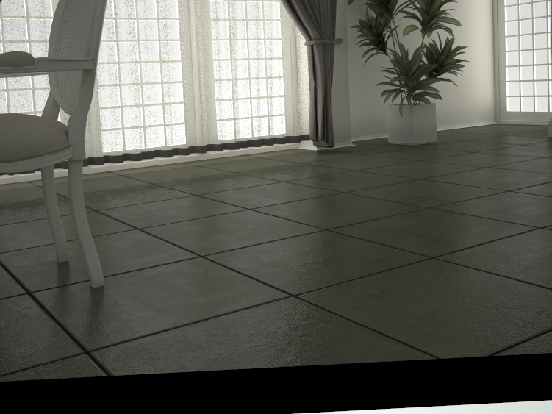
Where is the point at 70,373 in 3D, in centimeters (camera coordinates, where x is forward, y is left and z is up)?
(151, 46, -37)

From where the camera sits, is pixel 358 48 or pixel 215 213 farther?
pixel 358 48

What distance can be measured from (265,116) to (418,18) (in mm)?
1773

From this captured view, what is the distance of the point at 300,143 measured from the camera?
5.92 metres

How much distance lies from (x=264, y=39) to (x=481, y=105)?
10.7 ft

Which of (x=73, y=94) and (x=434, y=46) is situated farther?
(x=434, y=46)

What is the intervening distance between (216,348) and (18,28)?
133 inches

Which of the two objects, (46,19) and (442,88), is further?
(442,88)

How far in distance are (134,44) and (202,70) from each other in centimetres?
58

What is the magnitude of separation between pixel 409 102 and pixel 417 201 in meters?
2.51

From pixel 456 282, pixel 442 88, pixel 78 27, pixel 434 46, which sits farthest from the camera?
pixel 442 88

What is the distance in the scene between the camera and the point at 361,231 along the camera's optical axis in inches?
106

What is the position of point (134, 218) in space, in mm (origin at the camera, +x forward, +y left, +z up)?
(3160, 686, -56)

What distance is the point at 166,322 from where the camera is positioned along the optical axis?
70.4 inches

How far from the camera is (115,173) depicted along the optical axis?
4.85 m

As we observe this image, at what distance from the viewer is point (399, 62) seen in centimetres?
565

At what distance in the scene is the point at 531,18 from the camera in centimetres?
692

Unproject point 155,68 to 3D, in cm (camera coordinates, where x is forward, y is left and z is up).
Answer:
(476, 90, 103)

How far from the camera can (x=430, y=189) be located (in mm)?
3553

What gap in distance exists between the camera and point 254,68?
516cm

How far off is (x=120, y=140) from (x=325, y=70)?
1.78 m

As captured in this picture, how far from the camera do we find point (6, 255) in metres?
2.58

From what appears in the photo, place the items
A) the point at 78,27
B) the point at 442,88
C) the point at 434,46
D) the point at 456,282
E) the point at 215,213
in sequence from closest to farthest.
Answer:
the point at 456,282 < the point at 78,27 < the point at 215,213 < the point at 434,46 < the point at 442,88
